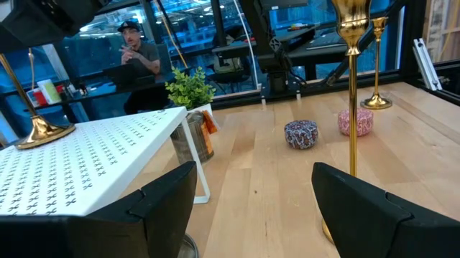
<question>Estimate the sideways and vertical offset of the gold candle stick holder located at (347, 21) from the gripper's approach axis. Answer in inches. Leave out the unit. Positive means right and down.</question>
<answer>[3.4, -3.0]</answer>
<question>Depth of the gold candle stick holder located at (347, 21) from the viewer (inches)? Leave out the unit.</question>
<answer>7.6</answer>
